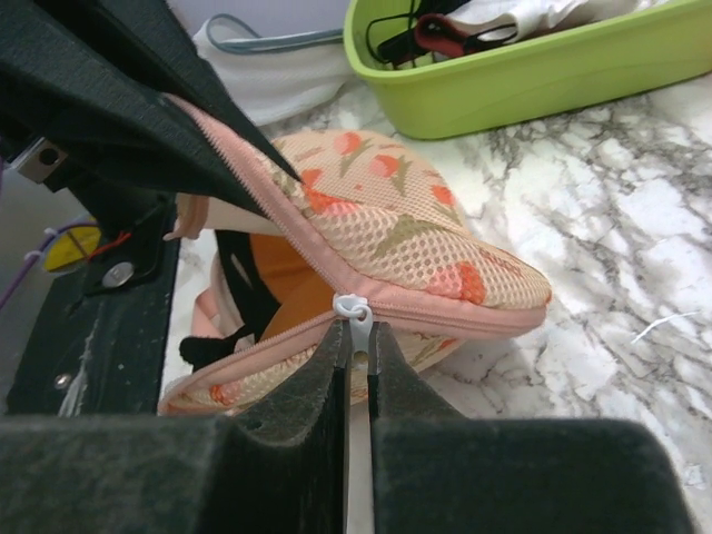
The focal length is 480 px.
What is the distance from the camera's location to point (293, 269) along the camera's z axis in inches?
8.26

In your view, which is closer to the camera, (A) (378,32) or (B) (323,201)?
(B) (323,201)

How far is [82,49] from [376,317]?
0.338 feet

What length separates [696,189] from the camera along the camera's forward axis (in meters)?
0.310

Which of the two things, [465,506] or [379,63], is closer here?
[465,506]

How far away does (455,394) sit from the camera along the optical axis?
0.265 metres

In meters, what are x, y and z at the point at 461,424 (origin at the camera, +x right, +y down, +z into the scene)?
(0.007, 0.011, 0.033)

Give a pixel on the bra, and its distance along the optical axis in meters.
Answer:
(293,278), 0.210 meters

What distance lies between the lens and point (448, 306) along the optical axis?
15.0 centimetres

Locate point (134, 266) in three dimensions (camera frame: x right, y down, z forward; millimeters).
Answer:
(-192, 0, 429)

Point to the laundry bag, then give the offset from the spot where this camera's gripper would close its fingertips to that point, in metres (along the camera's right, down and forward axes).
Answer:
(398, 228), offset (0.011, -0.031, -0.003)

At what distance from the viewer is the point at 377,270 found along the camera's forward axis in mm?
143

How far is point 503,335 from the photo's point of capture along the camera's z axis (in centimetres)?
16.5

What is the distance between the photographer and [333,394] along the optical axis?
0.091 m

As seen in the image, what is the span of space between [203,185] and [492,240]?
0.779 feet

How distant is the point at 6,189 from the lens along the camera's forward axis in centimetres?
63.3

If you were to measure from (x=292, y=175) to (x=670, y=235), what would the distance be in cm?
26.6

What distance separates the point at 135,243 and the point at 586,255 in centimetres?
38.2

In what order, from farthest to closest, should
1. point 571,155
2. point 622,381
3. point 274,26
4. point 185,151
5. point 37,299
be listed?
point 274,26, point 37,299, point 571,155, point 622,381, point 185,151
